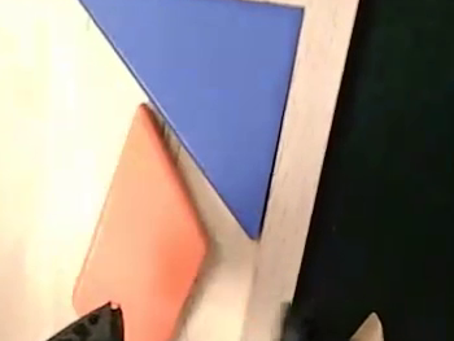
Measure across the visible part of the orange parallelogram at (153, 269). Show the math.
Actual size ≈ 2.9 cm
Edge pixels: (90, 247), (194, 283)
Size in pixels = √((194 − 90)² + (283 − 247)²) = 110 px
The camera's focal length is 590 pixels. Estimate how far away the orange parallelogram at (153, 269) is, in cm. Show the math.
Distance from the camera = focal length × actual size ÷ size in pixels = 590 × 2.9 ÷ 110 = 15.6 cm
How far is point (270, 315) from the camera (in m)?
0.153
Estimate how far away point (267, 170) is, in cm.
14.1
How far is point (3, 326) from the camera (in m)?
0.169
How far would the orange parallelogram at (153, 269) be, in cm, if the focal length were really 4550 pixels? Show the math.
Distance from the camera = focal length × actual size ÷ size in pixels = 4550 × 2.9 ÷ 110 = 120.0 cm
